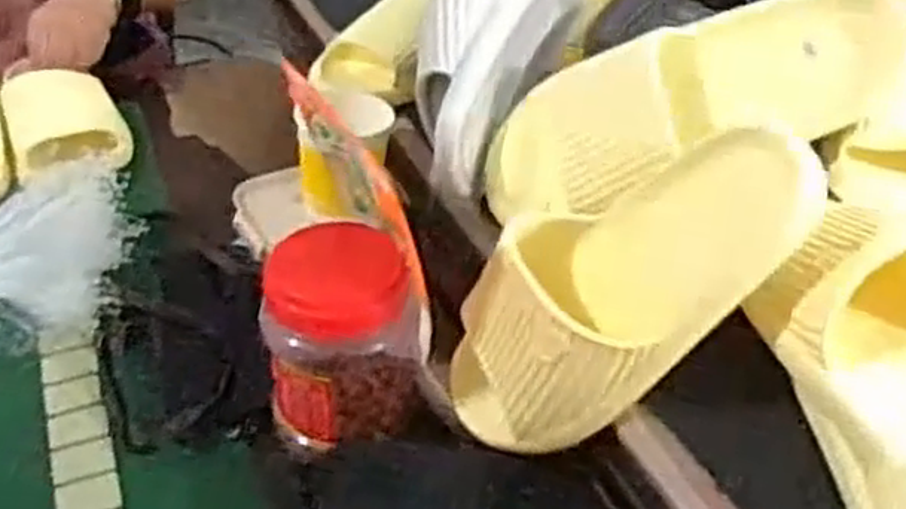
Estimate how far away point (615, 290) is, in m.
0.52
